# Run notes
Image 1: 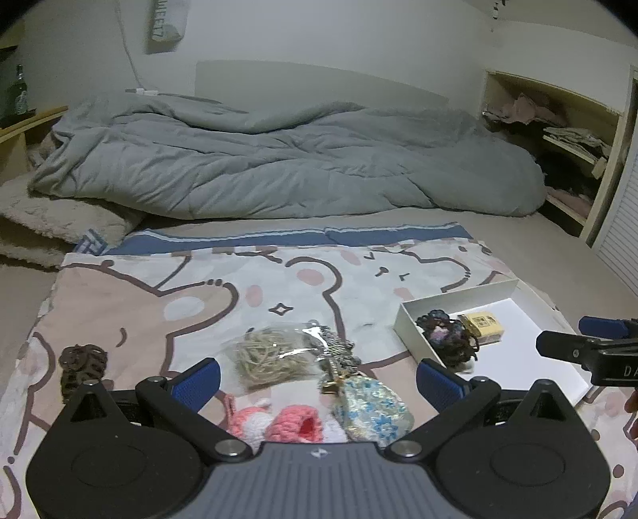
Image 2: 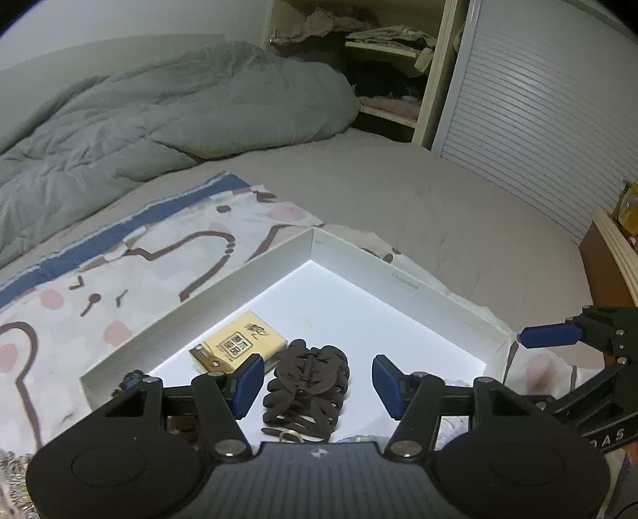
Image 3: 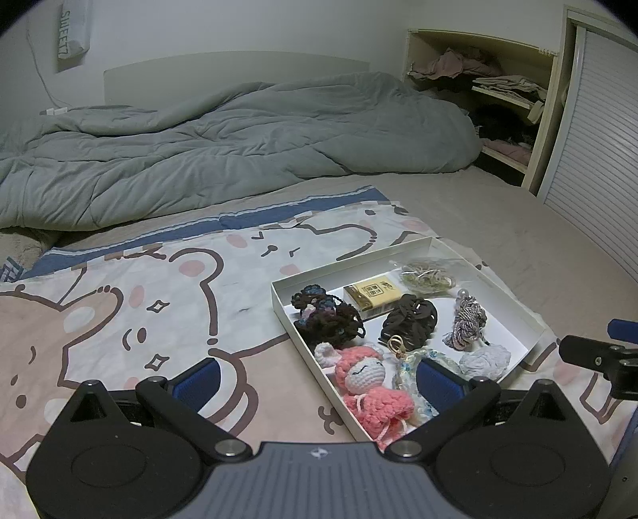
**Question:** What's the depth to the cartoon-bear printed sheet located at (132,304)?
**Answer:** 39.8 centimetres

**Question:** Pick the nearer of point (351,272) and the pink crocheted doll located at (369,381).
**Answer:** The pink crocheted doll located at (369,381)

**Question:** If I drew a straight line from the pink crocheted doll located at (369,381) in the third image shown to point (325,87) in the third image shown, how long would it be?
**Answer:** 107.0 centimetres

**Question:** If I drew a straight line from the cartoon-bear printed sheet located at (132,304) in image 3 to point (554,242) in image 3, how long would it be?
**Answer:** 105.5 centimetres

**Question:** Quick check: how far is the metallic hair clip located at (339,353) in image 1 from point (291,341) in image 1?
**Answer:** 6.2 centimetres

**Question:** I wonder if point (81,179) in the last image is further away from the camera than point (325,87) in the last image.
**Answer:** No

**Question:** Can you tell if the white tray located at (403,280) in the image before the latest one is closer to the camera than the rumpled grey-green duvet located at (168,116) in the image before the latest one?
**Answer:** Yes

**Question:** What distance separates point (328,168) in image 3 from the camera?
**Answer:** 80.4 centimetres

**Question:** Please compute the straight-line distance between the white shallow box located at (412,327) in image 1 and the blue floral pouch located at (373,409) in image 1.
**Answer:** 15.3 centimetres

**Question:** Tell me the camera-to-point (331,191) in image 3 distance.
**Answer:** 74.7 centimetres

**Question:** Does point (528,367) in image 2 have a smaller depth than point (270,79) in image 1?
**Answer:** Yes

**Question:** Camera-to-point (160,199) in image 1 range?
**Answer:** 57.1 centimetres

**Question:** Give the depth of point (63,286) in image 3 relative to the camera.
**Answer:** 39.6 centimetres

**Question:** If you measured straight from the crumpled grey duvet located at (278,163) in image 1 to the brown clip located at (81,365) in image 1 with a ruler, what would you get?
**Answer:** 64.7 centimetres

